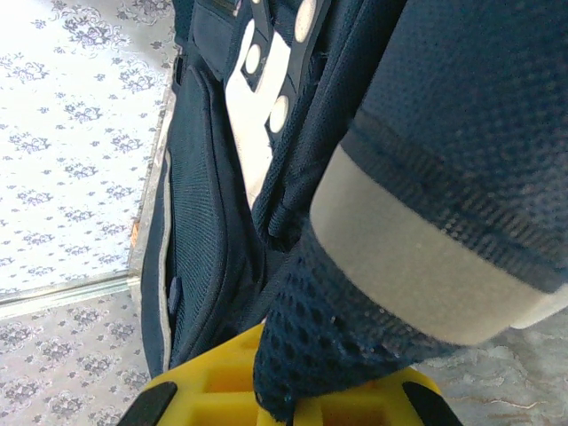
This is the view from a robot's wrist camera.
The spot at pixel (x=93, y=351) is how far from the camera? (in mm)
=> 741 mm
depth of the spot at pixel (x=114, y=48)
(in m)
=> 0.438 m
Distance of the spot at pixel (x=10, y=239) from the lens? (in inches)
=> 23.9 in
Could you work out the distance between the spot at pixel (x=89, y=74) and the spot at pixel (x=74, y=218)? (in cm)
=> 30.3 cm
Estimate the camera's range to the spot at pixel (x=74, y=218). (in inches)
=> 25.3 in
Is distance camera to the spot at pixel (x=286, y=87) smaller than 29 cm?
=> Yes
